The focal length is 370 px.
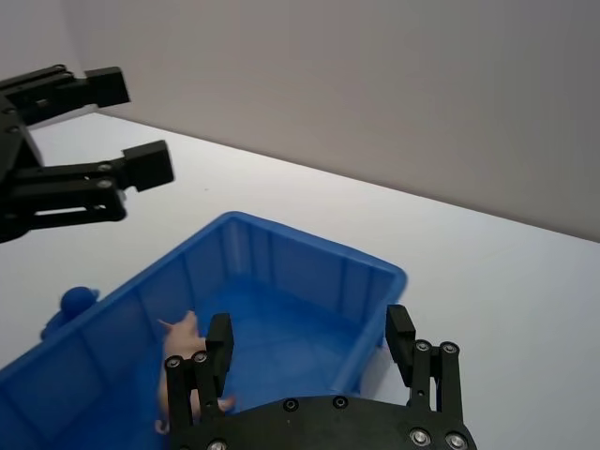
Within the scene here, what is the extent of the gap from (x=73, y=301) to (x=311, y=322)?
0.200m

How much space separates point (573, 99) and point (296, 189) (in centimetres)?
33.3

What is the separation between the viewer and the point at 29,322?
0.339 m

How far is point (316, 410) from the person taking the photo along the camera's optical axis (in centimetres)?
10.9

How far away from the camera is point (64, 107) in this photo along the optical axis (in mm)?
193

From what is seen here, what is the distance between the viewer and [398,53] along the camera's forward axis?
447mm

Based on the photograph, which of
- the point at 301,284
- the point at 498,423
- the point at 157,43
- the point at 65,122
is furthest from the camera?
the point at 65,122

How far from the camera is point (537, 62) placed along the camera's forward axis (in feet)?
1.247

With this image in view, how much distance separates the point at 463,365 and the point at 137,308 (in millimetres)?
263

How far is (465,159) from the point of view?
1.533 feet

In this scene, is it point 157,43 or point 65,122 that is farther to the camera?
point 65,122

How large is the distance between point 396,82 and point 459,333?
12.21 inches

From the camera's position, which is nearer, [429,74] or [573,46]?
[573,46]

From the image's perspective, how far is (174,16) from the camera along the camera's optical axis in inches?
22.83

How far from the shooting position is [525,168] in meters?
0.435

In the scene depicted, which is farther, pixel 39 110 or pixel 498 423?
pixel 498 423

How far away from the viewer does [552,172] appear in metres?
0.423

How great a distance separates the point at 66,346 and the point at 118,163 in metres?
0.153

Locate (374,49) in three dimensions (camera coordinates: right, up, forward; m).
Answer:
(0.095, 0.220, 0.457)

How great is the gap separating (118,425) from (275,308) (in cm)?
14.9

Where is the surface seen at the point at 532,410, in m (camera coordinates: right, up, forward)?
(0.173, -0.136, 0.269)

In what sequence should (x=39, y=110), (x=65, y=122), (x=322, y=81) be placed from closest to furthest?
(x=39, y=110), (x=322, y=81), (x=65, y=122)

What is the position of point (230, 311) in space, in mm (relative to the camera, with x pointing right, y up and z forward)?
(-62, -79, 337)
